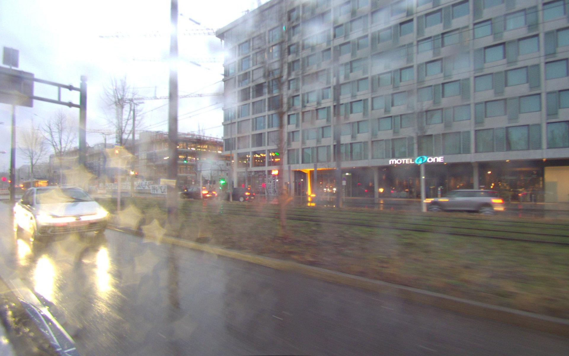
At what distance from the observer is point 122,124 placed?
531 inches

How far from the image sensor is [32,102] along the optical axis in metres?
15.4

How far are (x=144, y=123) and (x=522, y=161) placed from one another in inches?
1390

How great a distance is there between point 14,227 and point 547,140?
38458 millimetres

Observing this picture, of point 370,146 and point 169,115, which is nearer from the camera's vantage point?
point 169,115

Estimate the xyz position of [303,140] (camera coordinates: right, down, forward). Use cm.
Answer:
(367, -551, 4632)

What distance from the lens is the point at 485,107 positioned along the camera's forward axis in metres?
31.0

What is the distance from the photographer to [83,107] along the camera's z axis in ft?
54.9

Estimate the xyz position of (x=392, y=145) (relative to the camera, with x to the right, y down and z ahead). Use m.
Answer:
(14.16, -3.83, 37.32)

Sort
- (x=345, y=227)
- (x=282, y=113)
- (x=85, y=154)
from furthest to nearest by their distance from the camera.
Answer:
1. (x=85, y=154)
2. (x=345, y=227)
3. (x=282, y=113)

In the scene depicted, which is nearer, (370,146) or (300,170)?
(370,146)

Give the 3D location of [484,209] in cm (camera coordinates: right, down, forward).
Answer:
(1067, 165, 1540)

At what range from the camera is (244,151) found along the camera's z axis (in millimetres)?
58076

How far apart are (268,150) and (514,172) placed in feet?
116

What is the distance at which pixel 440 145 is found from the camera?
110 feet

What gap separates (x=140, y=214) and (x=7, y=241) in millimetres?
6860

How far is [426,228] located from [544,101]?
29089 millimetres

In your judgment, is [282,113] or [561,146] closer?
[282,113]

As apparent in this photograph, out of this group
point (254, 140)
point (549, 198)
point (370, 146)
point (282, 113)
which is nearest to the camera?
point (282, 113)

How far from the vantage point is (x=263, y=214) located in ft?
44.2

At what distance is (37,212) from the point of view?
26.7 ft

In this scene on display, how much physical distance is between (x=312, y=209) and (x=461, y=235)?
10.2m

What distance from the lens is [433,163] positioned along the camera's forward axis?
33951mm
